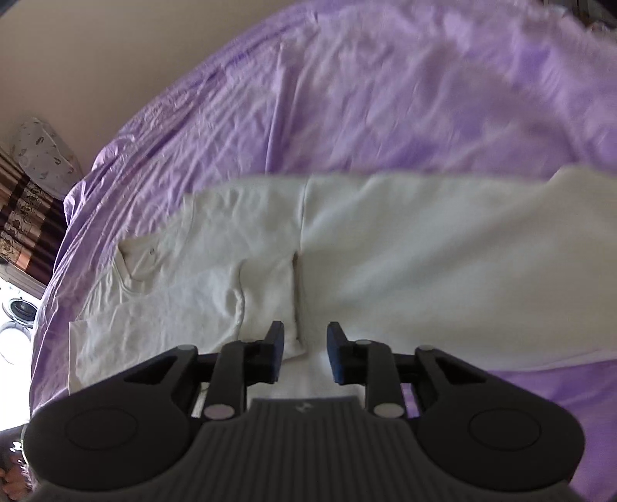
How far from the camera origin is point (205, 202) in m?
0.352

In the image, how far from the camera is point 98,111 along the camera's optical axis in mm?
1288

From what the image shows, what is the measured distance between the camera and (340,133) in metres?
0.299

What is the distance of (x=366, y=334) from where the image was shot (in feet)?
0.628

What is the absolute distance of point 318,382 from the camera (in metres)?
0.194

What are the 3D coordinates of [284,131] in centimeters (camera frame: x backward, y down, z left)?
(-34.4, -16.2, 2.5)

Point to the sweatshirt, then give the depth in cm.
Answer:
(425, 271), 18.9 cm

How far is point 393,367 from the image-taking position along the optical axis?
0.253 feet

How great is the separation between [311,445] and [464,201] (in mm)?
205

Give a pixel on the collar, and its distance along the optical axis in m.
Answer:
[131, 262], 0.386 m

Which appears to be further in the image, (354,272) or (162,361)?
(354,272)

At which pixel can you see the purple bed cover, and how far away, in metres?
(386, 96), 0.285 metres

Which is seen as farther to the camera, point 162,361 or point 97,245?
point 97,245

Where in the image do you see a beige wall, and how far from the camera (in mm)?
[96,58], 1024 mm

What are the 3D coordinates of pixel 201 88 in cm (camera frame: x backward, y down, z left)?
(-66.1, -47.1, 28.0)

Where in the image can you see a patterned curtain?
(22,215)

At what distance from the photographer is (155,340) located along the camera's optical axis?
29.6 cm

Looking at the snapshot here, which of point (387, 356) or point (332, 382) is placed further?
point (332, 382)

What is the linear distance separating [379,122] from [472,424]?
294mm

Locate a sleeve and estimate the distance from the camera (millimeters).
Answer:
(262, 286), 255 millimeters

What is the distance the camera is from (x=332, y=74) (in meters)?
0.357

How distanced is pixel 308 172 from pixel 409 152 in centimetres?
10.9

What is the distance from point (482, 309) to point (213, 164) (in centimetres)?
37.9
